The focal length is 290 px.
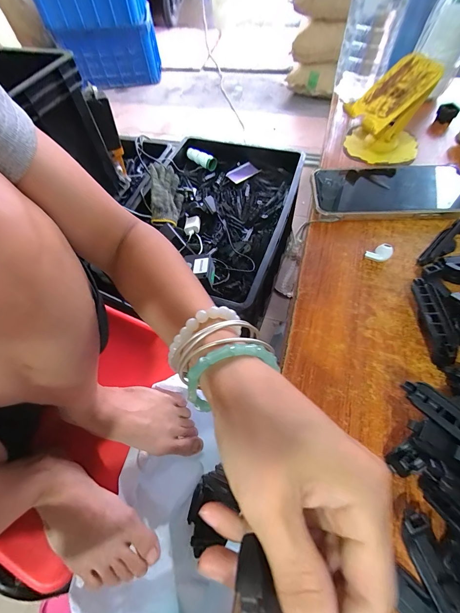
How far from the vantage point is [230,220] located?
0.814 metres

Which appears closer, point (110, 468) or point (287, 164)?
point (110, 468)

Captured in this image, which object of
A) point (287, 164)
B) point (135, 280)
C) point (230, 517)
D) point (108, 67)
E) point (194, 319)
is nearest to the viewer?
point (230, 517)

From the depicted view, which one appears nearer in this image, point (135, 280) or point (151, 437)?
point (135, 280)

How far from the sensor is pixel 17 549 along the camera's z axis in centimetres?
33.1

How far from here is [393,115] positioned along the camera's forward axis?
0.329 m

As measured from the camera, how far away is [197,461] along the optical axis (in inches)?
23.18

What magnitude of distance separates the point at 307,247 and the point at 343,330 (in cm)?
10.0

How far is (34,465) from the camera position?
31.5 centimetres

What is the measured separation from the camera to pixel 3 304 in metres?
0.148

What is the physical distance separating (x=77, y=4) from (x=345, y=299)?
92.91 inches

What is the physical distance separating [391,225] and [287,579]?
31.8 cm

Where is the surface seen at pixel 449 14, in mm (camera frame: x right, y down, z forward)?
(282, -375, 367)

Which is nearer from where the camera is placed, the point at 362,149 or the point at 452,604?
the point at 452,604

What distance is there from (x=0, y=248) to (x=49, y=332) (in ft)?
0.228

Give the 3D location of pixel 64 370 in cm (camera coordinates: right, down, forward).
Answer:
(-13.5, 5.2, 23.3)

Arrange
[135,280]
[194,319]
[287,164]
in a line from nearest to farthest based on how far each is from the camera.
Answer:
[194,319] < [135,280] < [287,164]

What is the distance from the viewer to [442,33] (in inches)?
15.06

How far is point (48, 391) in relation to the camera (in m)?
0.244

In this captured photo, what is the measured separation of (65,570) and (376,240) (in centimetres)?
50.1

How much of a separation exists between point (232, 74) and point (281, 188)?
1.575 meters

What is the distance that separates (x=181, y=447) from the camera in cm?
39.1

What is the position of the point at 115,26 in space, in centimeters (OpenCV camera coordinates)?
(-67.5, -165.2, 168.3)
